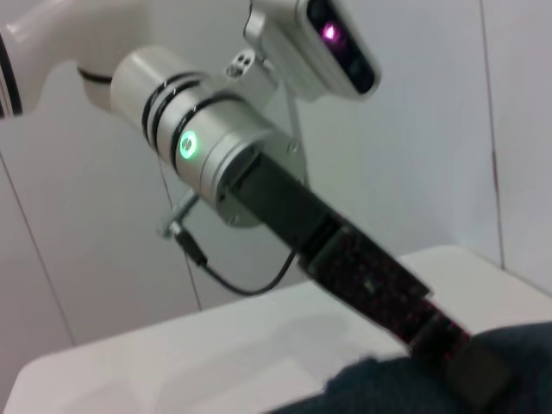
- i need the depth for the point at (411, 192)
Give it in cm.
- 80.3 cm.
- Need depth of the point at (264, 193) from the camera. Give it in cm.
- 25.2 cm.
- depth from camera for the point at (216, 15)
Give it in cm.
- 135.5 cm.
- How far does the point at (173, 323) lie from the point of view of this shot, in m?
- 0.638 m.
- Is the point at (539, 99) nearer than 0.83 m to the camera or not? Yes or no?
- Yes.
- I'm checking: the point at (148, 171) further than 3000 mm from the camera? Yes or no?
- No.
